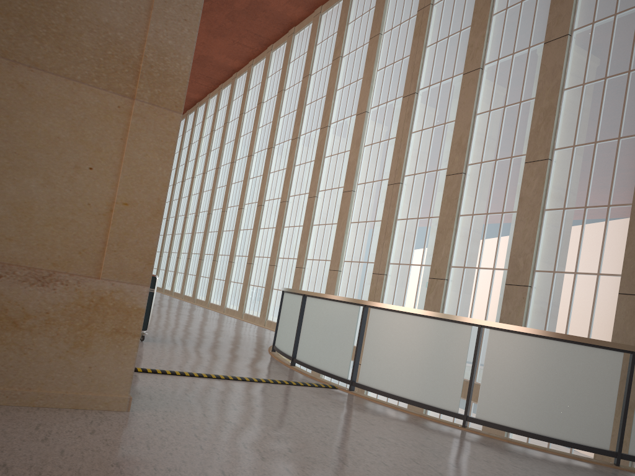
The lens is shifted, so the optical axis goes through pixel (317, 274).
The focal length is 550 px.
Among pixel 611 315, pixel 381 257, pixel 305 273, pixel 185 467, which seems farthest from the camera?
pixel 305 273

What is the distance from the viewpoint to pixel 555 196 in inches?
577

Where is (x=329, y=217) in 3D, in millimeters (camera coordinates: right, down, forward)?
(556, -2610, 25234)

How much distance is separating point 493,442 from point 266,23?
30.9 metres

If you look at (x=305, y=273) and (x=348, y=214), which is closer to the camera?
(x=348, y=214)

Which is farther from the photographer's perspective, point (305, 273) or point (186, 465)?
point (305, 273)

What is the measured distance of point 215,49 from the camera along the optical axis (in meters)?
37.9

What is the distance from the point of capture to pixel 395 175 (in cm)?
2096

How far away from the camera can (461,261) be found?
17.3 metres

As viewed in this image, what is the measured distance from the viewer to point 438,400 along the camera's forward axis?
30.0ft

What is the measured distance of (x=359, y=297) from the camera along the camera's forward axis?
2193 cm

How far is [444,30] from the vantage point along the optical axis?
66.1 ft

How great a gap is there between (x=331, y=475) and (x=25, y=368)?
3.40 m

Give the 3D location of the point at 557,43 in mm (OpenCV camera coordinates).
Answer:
(6692, -6416, 15283)

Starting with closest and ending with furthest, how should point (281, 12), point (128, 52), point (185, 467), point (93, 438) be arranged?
point (185, 467)
point (93, 438)
point (128, 52)
point (281, 12)

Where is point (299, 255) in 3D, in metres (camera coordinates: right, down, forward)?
(-0.90, -0.90, 26.92)

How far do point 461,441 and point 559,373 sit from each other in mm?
1876

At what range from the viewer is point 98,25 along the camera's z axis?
602 centimetres

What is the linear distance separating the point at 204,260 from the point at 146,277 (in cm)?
3482

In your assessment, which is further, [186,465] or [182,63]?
[182,63]

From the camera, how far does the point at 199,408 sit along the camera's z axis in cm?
708

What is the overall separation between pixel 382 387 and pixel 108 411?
515 centimetres

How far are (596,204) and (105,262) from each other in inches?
472
